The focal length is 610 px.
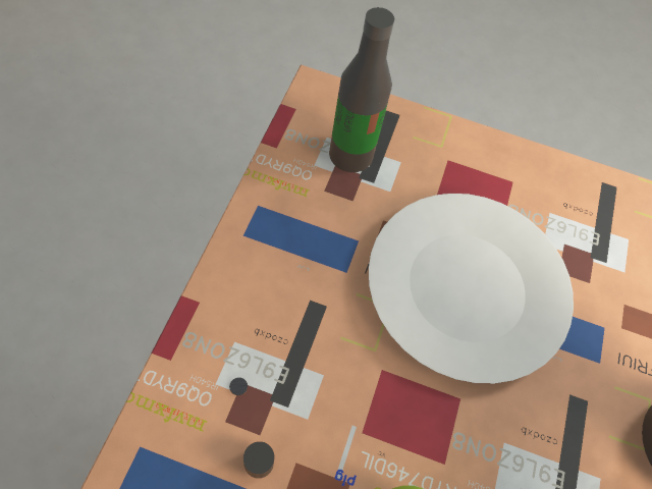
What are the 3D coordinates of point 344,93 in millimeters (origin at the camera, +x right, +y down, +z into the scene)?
(22, -173, 698)

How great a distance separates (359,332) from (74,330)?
1180mm

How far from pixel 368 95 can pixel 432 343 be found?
290 millimetres

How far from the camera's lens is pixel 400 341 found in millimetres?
684

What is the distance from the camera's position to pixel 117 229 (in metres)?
1.793

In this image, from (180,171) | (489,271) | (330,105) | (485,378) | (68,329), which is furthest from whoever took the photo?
(180,171)

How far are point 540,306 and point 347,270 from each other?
23.4cm

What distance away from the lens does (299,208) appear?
77.8 centimetres

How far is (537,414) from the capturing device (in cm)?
67.9

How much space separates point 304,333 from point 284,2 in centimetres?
191.1

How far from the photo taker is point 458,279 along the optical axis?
74.5cm

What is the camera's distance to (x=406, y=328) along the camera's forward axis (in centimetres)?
69.9

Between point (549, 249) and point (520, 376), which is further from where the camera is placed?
point (549, 249)

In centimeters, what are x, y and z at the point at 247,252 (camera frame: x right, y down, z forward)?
(-9.6, 0.9, 74.1)

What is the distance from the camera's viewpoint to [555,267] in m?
0.752

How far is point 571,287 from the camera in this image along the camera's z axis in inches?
29.01

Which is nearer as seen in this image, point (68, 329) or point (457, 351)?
point (457, 351)
